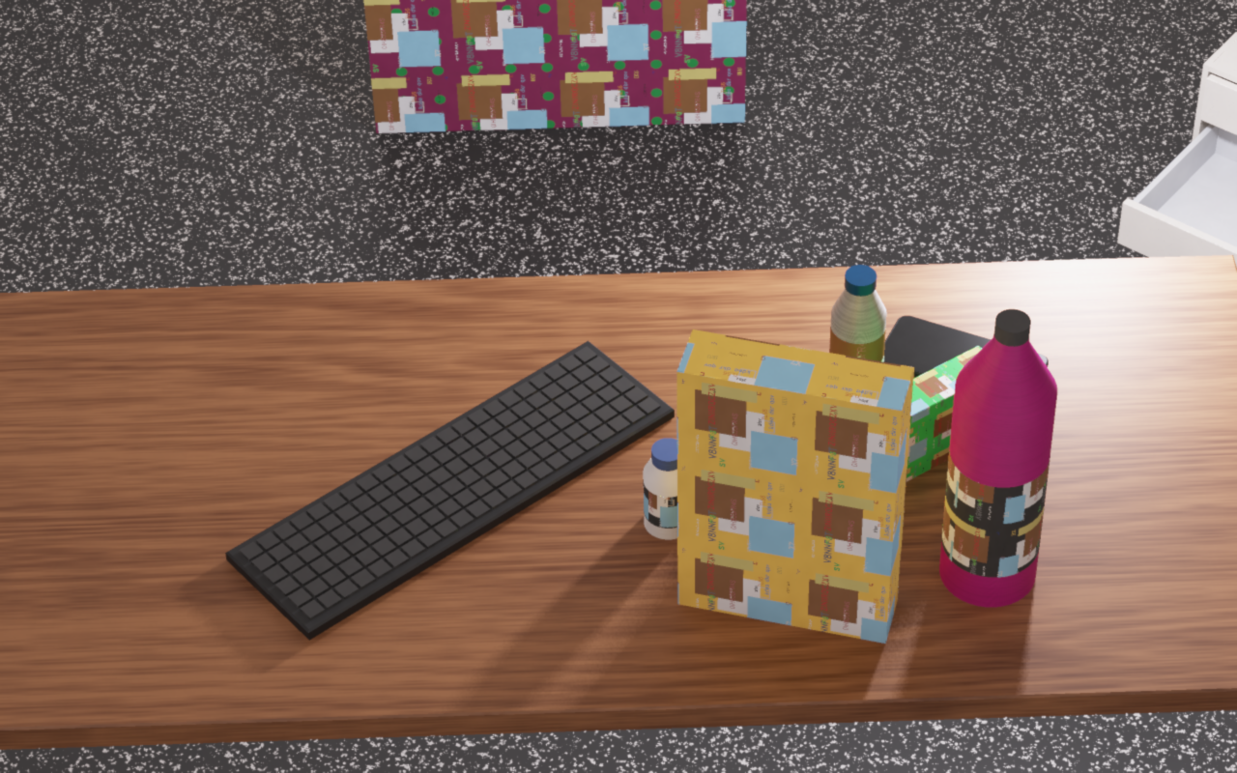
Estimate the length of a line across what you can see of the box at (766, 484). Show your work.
True size ≈ 19.8 cm
Edge pixels: (677, 478), (905, 494)
Size in pixels = √((905 − 677)² + (494 − 478)²) = 229 px
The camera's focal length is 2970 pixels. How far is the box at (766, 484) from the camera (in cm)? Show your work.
Distance = focal length × true size ÷ size in pixels = 2970 × 19.8 ÷ 229 = 256.8 cm
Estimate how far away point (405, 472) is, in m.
2.793
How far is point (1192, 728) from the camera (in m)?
3.738
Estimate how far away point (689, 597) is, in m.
2.679
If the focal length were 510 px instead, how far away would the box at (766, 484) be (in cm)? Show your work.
Distance = focal length × true size ÷ size in pixels = 510 × 19.8 ÷ 229 = 44.1 cm
